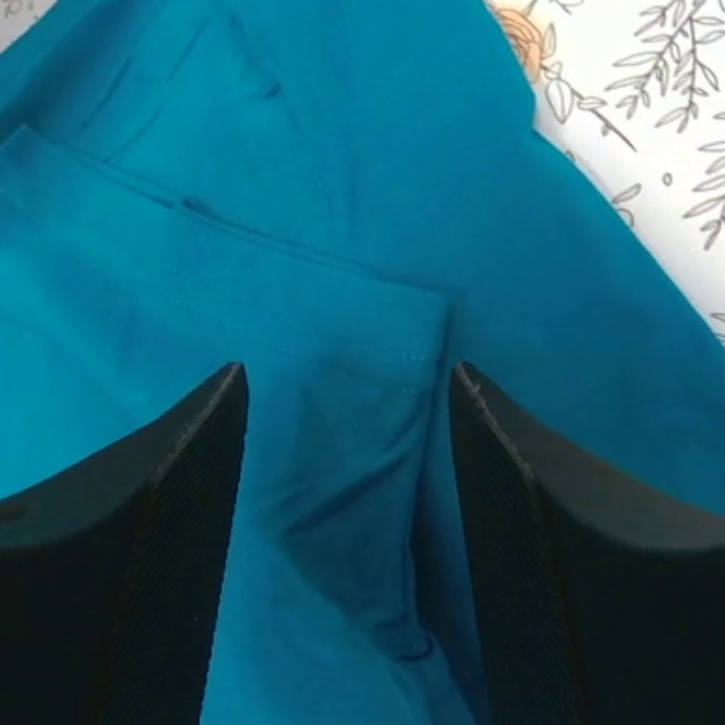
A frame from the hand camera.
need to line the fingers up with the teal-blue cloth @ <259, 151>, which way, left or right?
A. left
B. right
A

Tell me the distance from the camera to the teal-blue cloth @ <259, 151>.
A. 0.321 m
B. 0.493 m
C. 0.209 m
C

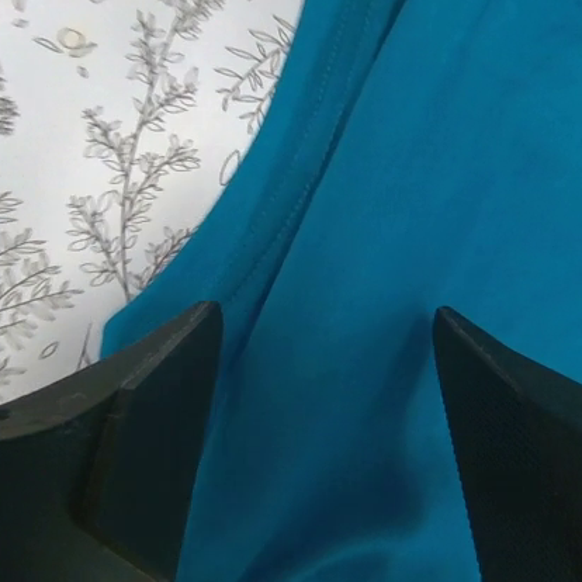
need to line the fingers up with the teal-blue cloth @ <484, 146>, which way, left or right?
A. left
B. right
B

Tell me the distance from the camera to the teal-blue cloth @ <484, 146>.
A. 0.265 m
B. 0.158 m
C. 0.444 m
B

